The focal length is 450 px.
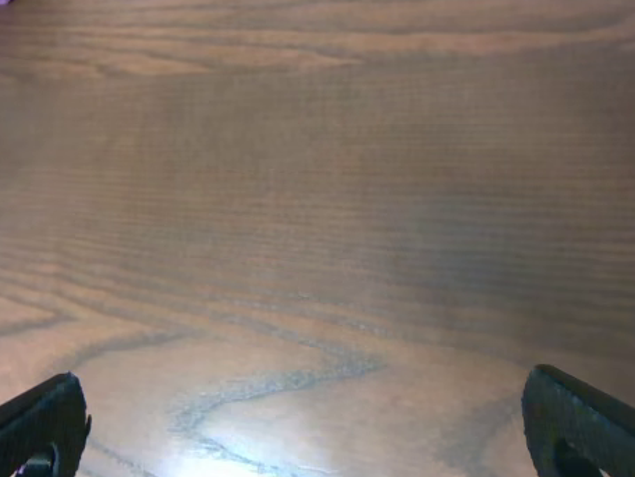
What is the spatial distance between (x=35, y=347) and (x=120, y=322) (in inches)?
2.45

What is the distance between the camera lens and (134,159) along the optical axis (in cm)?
30.1

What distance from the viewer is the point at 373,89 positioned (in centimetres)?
27.4

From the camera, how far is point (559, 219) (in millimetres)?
226

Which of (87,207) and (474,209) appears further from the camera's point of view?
(87,207)

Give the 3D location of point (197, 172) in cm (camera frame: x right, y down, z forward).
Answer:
(-7.7, -4.2, 28.6)

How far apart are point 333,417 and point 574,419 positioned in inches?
6.36

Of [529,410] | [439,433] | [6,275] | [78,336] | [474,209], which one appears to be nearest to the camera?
[529,410]

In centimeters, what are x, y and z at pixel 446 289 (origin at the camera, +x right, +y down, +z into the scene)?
(6.4, 2.5, 22.8)

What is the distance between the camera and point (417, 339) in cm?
22.4

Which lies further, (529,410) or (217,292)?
(217,292)

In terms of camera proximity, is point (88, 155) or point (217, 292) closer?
point (217, 292)

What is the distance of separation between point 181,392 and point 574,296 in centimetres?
20.4

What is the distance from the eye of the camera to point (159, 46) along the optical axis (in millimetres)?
328

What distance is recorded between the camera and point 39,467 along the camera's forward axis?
0.272 feet

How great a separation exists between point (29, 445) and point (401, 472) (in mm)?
173

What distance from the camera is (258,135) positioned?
28.3 cm

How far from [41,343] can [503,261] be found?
27.5cm

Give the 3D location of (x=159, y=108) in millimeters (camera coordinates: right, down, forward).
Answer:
(-111, -91, 310)

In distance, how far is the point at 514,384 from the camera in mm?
209

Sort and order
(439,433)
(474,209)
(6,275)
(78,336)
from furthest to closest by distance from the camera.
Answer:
(6,275)
(78,336)
(474,209)
(439,433)

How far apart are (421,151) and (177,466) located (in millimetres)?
214

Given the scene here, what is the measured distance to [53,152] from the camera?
321 millimetres
